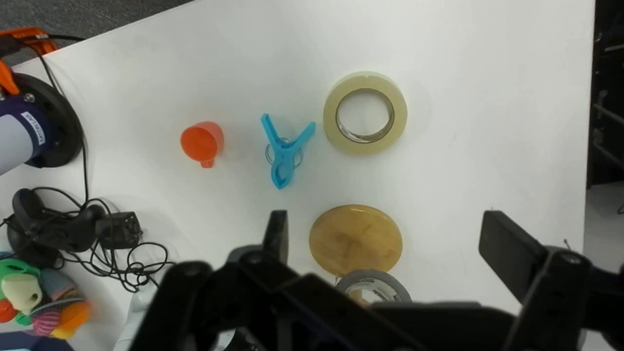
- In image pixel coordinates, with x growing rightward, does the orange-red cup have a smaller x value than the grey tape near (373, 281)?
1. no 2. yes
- 2
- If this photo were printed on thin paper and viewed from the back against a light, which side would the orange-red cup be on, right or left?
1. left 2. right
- 2
